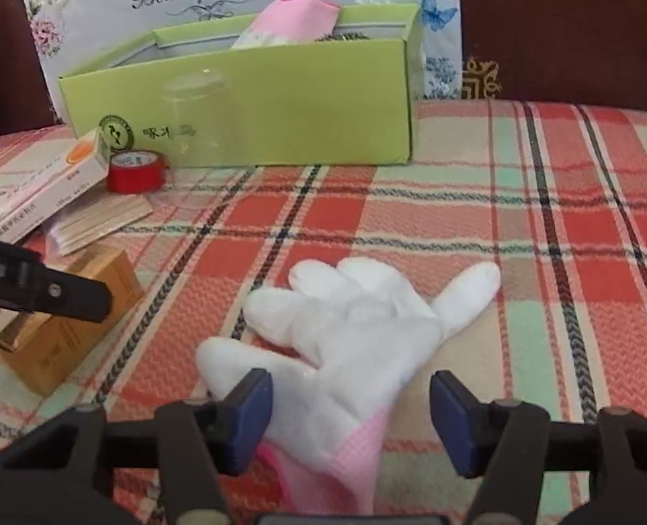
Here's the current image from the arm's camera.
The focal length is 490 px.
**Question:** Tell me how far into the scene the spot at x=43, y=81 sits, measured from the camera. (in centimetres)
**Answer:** 53.1 centimetres

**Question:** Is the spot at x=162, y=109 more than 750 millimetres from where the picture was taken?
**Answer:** No

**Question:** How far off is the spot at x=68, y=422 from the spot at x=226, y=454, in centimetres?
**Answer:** 3.2 centimetres

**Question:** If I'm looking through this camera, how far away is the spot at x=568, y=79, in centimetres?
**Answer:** 40.8 centimetres

